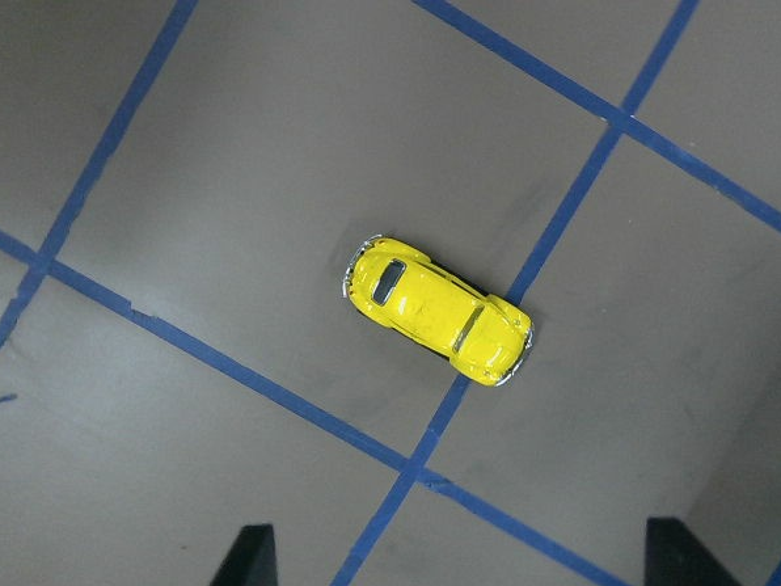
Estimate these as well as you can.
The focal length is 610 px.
sideways alignment to the car	Left by 1.6 centimeters.
Wrist image vertical direction from the gripper's centerline for the car	Up.
